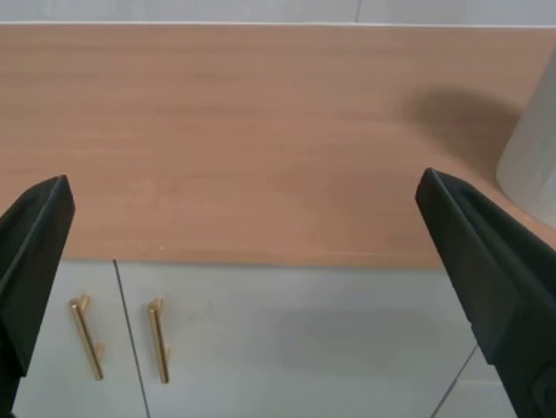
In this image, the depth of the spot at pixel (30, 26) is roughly eighty-six centimetres.
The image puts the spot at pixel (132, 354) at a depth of fifty-eight centimetres.
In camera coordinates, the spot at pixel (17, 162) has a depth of fifty-one centimetres.
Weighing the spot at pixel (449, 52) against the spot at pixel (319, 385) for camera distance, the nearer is the spot at pixel (319, 385).
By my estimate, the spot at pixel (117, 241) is forty-three centimetres from the camera.
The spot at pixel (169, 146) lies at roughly fifty-six centimetres from the camera.
